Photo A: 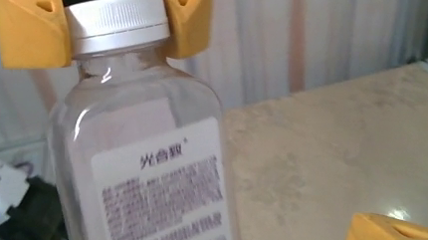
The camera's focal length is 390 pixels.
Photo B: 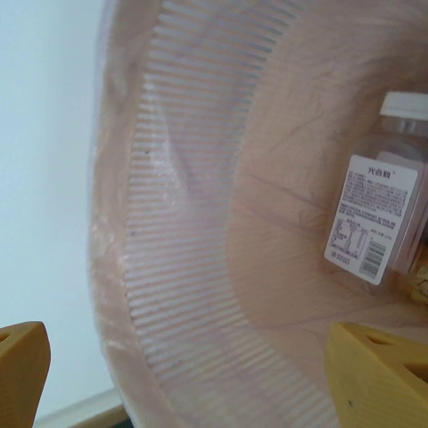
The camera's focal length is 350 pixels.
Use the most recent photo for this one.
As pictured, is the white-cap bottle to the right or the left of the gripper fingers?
right
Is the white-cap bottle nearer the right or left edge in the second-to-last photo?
left
